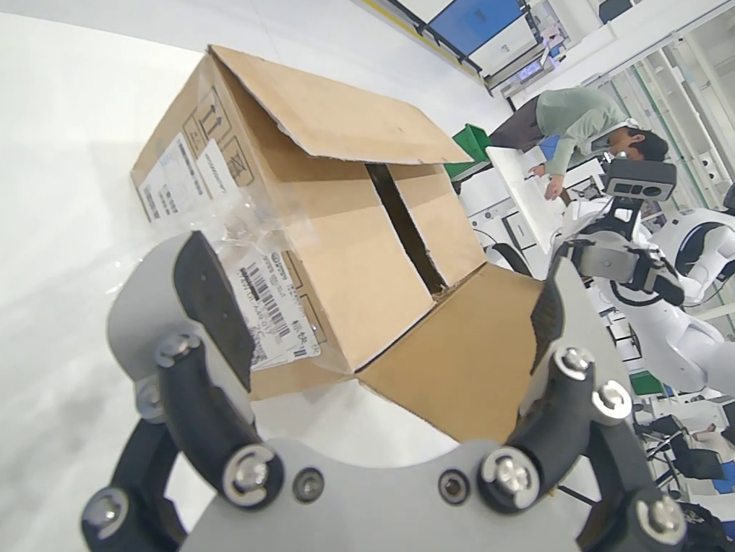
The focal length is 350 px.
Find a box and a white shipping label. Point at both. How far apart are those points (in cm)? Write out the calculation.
Box: at (379, 283), depth: about 25.5 cm
White shipping label: at (264, 289), depth: about 22.8 cm
Offset in the image plane: about 7.7 cm
Depth offset = 25.5 - 22.8 = 2.7 cm
Straight-line distance = sqrt(offset in the image plane^2 + depth offset^2) = sqrt(7.7^2 + 2.7^2) = 8.2 cm
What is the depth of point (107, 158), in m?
0.30
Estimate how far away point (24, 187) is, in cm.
24.7
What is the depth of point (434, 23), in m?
3.74
